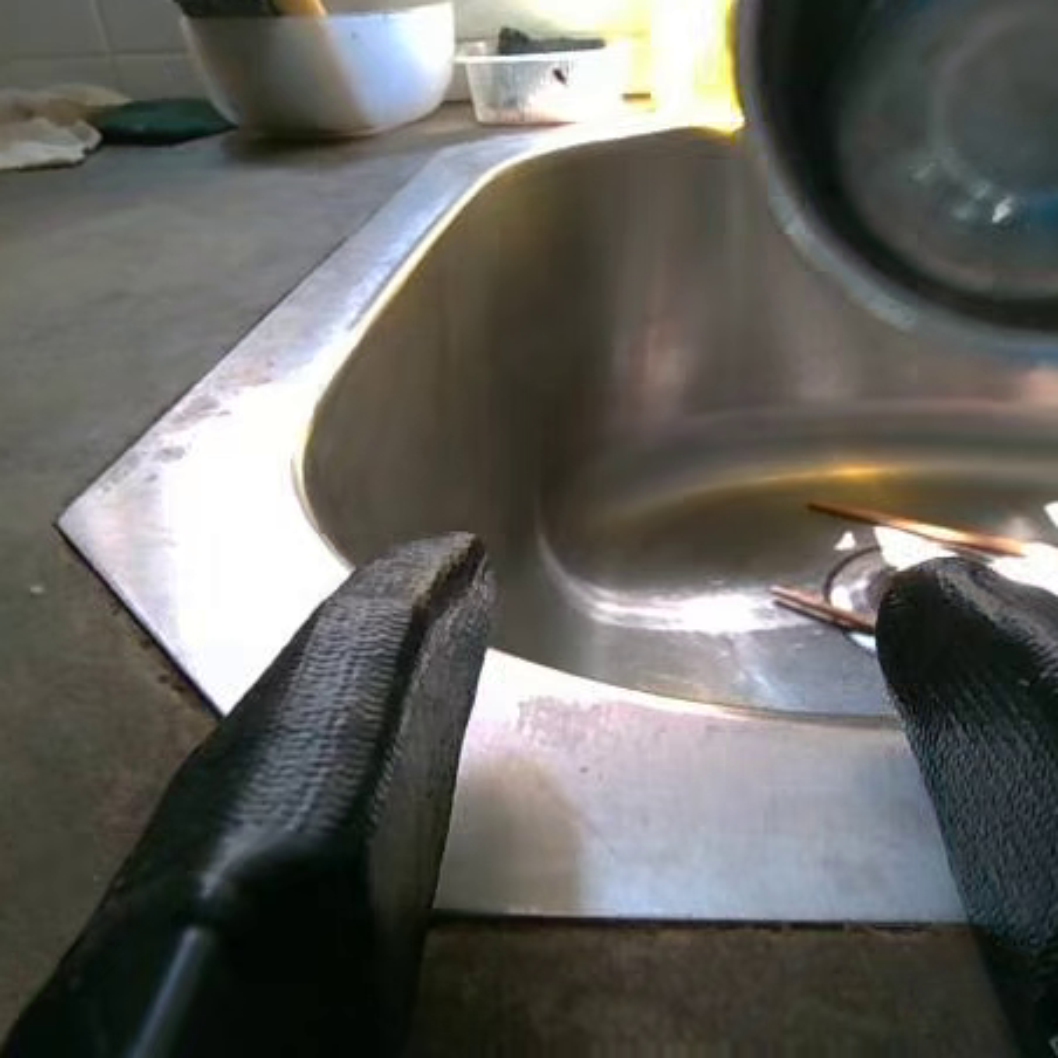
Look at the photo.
grip width for the bowl at (349, 73) = 5.1 centimetres
max dimension of the bowl at (349, 73) = 11.5 centimetres
distance from the thin chopstick at (995, 544) to the bowl at (349, 73) = 39.1 centimetres
